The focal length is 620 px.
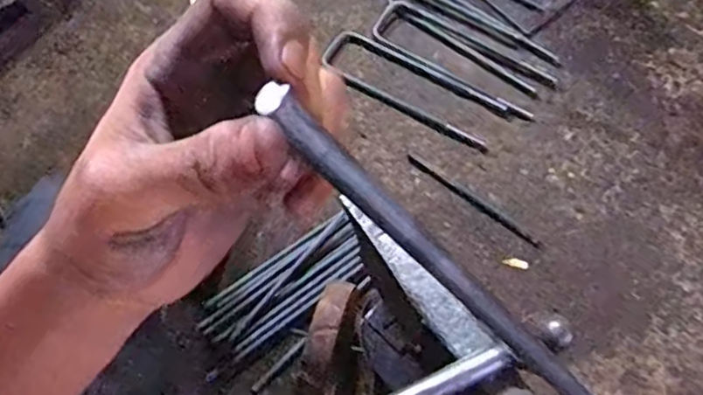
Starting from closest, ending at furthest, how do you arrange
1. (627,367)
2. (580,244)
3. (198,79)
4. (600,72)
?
(198,79) → (627,367) → (580,244) → (600,72)

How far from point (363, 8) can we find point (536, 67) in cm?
37.3

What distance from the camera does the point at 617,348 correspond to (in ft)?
3.276

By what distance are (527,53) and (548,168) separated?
0.270 m

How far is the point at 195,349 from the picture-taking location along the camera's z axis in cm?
97.5

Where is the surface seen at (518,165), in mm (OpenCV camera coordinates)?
(303, -58, 1138)

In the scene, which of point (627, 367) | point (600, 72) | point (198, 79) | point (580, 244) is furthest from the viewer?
point (600, 72)

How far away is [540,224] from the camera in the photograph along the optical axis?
1085 mm

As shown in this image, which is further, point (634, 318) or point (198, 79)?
point (634, 318)

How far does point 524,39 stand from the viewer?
1287 millimetres

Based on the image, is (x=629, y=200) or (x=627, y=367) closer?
(x=627, y=367)

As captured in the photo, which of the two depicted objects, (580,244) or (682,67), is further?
(682,67)

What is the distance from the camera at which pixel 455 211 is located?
3.594 feet

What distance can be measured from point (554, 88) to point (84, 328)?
114.0cm

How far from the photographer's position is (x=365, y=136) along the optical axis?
3.808ft

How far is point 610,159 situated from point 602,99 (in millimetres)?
137

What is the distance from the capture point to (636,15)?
1.314 metres

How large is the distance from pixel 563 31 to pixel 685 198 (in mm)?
411

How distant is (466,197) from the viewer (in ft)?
3.628

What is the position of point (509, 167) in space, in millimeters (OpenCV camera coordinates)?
(286, -55, 1134)

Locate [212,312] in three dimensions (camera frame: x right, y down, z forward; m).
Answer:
(-0.220, 0.183, 0.993)

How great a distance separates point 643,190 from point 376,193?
3.524 ft

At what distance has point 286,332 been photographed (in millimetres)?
973
